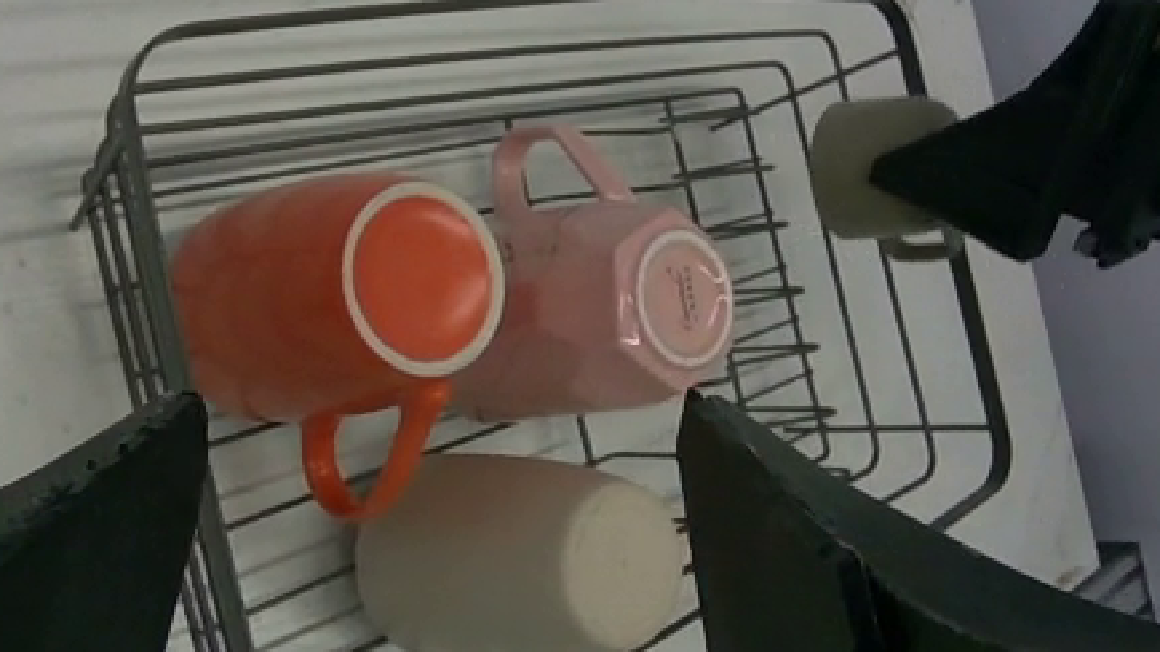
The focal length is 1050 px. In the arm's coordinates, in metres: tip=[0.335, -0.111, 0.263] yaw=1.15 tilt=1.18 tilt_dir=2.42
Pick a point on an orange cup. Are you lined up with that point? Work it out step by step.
Orange cup: pixel (332, 297)
Spot straight below the gripper: (8, 500)
Offset right in the picture ≈ 0.052 m
Offset up in the picture ≈ 0.054 m
Picture right, in the arm's axes = (cos(yaw), sin(yaw)) = (cos(1.15), sin(1.15)) = (0.408, 0.913)
Picture up, in the arm's axes = (-sin(yaw), cos(yaw)) = (-0.913, 0.408)
Move = offset right × picture right + offset up × picture up = 0.052 × (0.408, 0.913) + 0.054 × (-0.913, 0.408) = (-0.028, 0.070) m
Goal = tip + move = (0.335, -0.111) + (-0.028, 0.070) = (0.307, -0.041) m
Distance to move = √((-0.028)² + 0.070²) = 0.075 m
Lined up (within 0.02 m)? 0.075 ≥ 0.02, so no
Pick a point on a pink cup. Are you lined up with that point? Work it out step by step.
Pink cup: pixel (618, 311)
Spot straight below the gripper: (8, 500)
Offset right in the picture ≈ 0.150 m
Offset up in the picture ≈ 0.061 m
Picture right, in the arm's axes = (cos(yaw), sin(yaw)) = (cos(1.15), sin(1.15)) = (0.408, 0.913)
Picture up, in the arm's axes = (-sin(yaw), cos(yaw)) = (-0.913, 0.408)
Move = offset right × picture right + offset up × picture up = 0.150 × (0.408, 0.913) + 0.061 × (-0.913, 0.408) = (0.006, 0.162) m
Goal = tip + move = (0.335, -0.111) + (0.006, 0.162) = (0.341, 0.051) m
Distance to move = √(0.006² + 0.162²) = 0.162 m
Lined up (within 0.02 m)? 0.162 ≥ 0.02, so no
